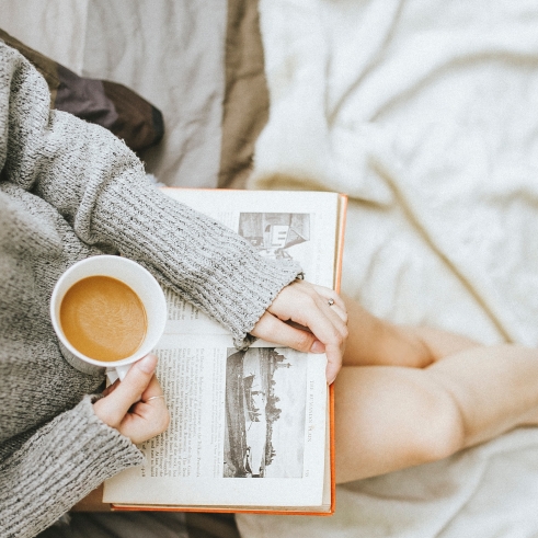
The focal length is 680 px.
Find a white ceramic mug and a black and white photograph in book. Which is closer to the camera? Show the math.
White ceramic mug: at (136, 285), depth ~ 55.2 cm
Black and white photograph in book: at (264, 413), depth ~ 61.2 cm
Compare the depths: 55.2 < 61.2
Answer: white ceramic mug
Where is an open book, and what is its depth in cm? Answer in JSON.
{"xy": [248, 390], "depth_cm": 61.4}
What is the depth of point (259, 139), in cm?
84.0
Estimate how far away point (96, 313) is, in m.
0.55
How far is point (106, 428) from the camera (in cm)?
53.2
